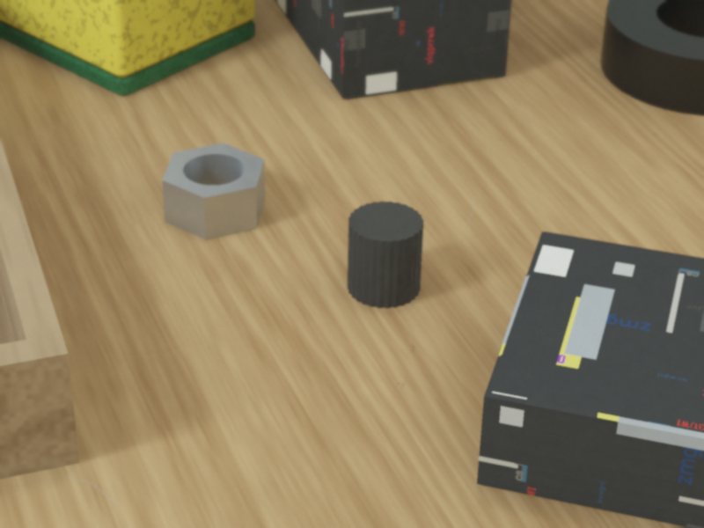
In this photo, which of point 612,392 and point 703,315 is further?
point 703,315

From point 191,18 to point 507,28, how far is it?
0.100 m

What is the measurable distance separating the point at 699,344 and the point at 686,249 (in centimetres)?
8.4

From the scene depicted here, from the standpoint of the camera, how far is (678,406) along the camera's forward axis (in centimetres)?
33.3

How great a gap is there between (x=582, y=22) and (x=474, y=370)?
0.202 metres

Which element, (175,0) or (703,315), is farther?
(175,0)

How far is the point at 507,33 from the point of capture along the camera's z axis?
50.3cm

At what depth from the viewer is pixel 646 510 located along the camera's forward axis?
0.341 m

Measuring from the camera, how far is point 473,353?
1.282 feet

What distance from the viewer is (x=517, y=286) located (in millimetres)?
415

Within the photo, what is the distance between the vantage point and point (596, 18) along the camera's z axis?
55.0 centimetres

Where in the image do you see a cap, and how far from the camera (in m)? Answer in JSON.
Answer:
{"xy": [385, 254], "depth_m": 0.397}

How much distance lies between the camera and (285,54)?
52.3 centimetres

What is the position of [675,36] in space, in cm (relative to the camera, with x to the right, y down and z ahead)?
(10.1, -7.1, 49.6)

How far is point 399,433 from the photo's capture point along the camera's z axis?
36.5 centimetres

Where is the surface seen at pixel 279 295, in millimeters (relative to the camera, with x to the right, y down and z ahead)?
(-19, 8, 410)

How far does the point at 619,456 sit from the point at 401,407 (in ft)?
0.195

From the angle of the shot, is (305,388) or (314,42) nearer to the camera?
(305,388)
